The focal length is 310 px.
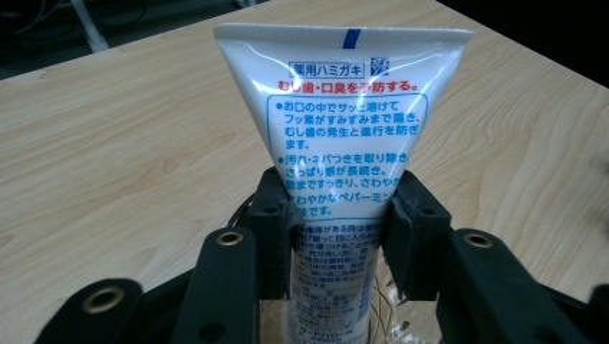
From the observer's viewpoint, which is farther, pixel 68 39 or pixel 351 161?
pixel 68 39

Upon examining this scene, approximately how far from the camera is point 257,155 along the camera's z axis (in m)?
0.250

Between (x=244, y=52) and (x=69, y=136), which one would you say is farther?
(x=69, y=136)

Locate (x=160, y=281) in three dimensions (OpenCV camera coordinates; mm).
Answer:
(-87, 67, 188)

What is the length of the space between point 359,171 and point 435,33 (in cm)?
4.0

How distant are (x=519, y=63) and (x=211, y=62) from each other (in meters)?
0.343

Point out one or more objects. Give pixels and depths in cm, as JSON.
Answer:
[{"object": "white toothpaste tube", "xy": [342, 122], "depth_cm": 8.1}]

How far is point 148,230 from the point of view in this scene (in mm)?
207

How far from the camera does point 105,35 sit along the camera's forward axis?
53.04 inches

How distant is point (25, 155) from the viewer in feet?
0.768

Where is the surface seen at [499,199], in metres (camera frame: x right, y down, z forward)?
(0.152, 0.022, 0.239)

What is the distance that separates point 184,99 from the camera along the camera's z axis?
281mm

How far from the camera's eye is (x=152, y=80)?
0.964ft

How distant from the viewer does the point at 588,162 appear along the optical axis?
0.269 m

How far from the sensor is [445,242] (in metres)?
0.073

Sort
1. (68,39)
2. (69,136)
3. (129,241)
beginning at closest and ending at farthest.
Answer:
1. (129,241)
2. (69,136)
3. (68,39)

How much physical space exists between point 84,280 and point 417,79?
212 mm

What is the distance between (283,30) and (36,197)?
23.3cm
